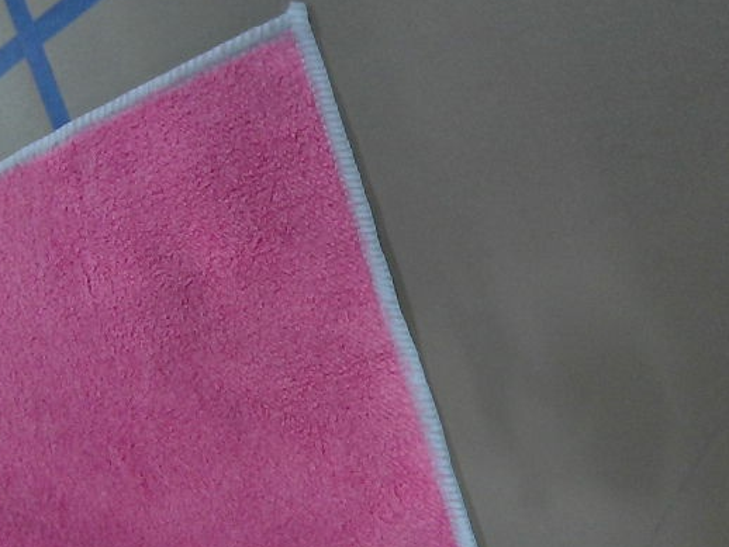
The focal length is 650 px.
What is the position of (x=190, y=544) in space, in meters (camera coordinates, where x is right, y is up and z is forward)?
(-0.069, -0.109, 0.257)

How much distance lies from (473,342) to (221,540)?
0.427 feet

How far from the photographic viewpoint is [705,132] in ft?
0.57

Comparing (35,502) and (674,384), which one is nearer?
(674,384)

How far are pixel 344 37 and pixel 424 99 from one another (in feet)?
0.11

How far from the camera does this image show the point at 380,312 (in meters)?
0.21

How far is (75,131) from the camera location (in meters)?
0.25

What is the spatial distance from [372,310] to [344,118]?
63mm

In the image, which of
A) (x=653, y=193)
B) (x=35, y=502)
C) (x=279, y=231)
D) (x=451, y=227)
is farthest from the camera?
(x=35, y=502)

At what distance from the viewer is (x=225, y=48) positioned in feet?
0.73

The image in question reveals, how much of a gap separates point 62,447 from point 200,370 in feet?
0.27

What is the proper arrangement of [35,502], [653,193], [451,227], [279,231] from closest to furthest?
[653,193]
[451,227]
[279,231]
[35,502]

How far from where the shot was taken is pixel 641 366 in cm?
18.8

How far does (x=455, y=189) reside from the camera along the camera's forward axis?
0.20 metres

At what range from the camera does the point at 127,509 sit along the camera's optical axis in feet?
0.88

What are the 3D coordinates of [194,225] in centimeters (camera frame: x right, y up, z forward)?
(-6.2, 1.8, 23.6)

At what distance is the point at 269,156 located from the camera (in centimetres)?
22.2

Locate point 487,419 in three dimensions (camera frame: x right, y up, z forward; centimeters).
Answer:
(3.9, -4.6, 20.7)

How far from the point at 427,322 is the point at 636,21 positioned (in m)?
0.10

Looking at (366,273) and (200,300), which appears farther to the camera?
(200,300)

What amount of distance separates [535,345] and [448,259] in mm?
37

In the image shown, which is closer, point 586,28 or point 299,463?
point 586,28

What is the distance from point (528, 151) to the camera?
0.19 meters
